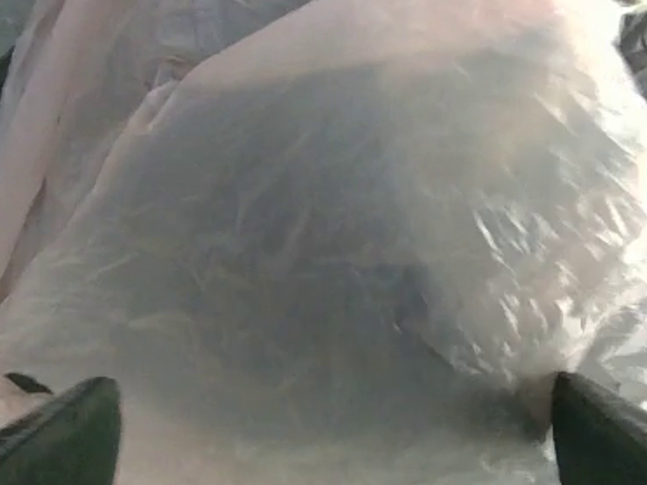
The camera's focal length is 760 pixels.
Query: Please tell me the depth of pixel (356, 47) as seen from the camera. In metres, please. Leave out the unit.
Result: 0.13
Query: Please tell me the depth of pixel (590, 382) as seen from the camera. In metres, please. Leave out the unit.
Result: 0.13
Query: Report the depth value at pixel (466, 60). In metres, please. Leave out the unit.
Result: 0.13
Query: How far are pixel (466, 60) and pixel (234, 51) from each other in metres? Leave out the unit.
Result: 0.04
Query: From this vantage point, how far off is pixel (415, 260) in metres? Leave out the unit.
Result: 0.13
Query: What's the depth to pixel (531, 471) in metres? Leave out the unit.
Result: 0.14
